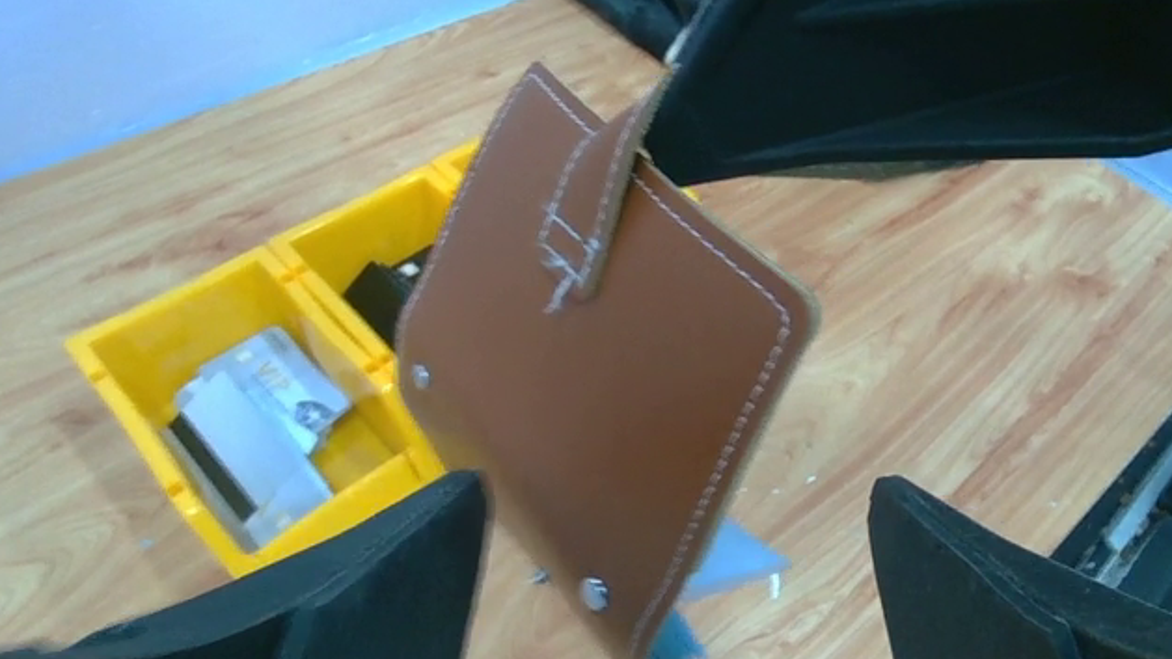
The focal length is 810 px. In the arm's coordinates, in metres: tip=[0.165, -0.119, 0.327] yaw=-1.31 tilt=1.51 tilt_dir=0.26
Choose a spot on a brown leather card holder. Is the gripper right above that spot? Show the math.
Brown leather card holder: at (615, 376)
Spot straight below the gripper: (668, 484)
Error right in the image: about -0.011 m
Error up in the image: about 0.011 m
Image right, in the arm's axes = (cos(yaw), sin(yaw)) = (cos(-1.31), sin(-1.31)) = (0.258, -0.966)
Image up, in the arm's axes = (-sin(yaw), cos(yaw)) = (0.966, 0.258)
Move = error right * image right + error up * image up = -0.011 * (0.258, -0.966) + 0.011 * (0.966, 0.258) = (0.008, 0.013) m
New position = tip + move = (0.165, -0.119) + (0.008, 0.013) = (0.173, -0.106) m
Length of the move = sqrt(0.008^2 + 0.013^2) = 0.015 m
Lined up (within 0.02 m)? 0.015 < 0.02, so yes
